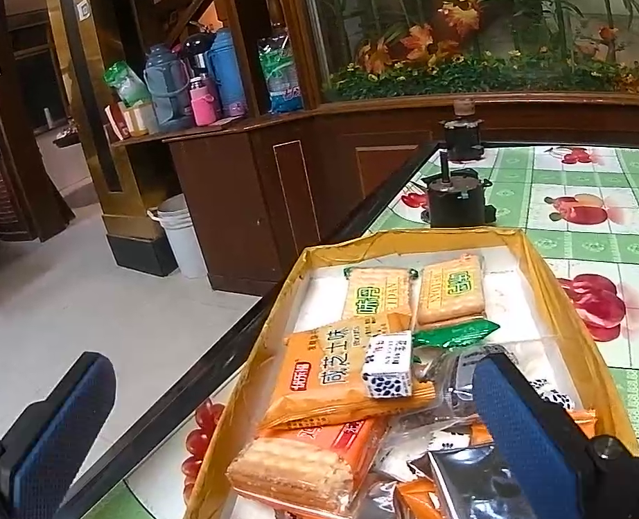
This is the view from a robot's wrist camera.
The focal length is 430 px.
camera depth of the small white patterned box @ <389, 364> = 0.174m
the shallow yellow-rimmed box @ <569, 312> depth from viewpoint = 0.225m
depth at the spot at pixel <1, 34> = 2.431m
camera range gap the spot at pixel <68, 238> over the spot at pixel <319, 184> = 1.419m
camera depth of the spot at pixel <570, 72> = 1.091m
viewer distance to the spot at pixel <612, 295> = 0.288m
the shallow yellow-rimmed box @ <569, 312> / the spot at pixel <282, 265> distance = 1.508m
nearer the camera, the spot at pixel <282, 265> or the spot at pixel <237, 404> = The spot at pixel <237, 404>
